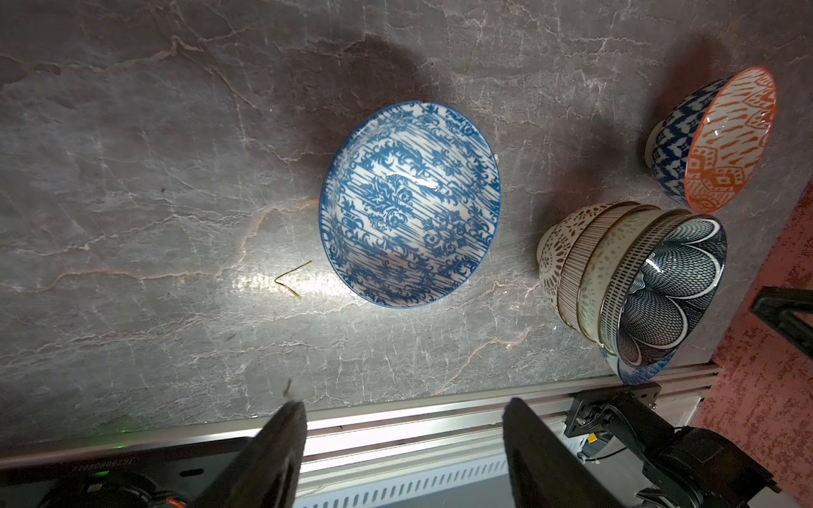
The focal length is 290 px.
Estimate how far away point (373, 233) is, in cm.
21.2
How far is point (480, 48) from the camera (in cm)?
21.1
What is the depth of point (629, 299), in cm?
25.8
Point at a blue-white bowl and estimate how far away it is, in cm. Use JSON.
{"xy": [410, 189], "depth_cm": 21.6}
